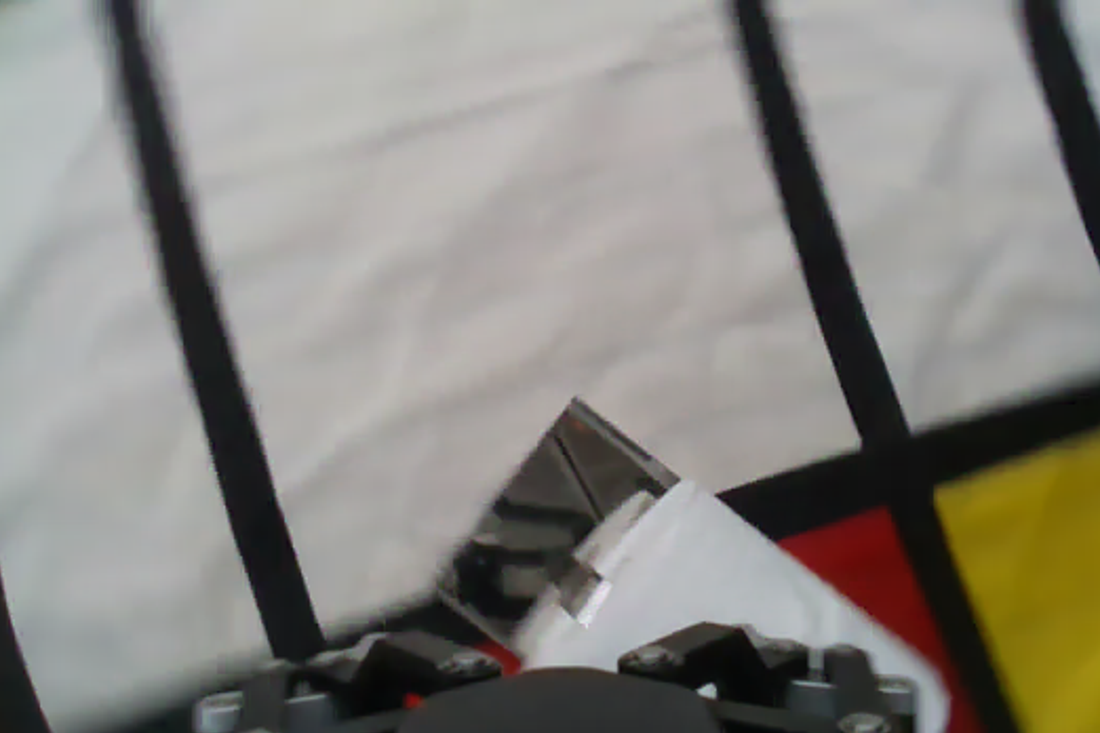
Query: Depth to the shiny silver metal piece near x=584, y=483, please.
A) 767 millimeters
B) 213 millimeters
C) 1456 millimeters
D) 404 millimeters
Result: D
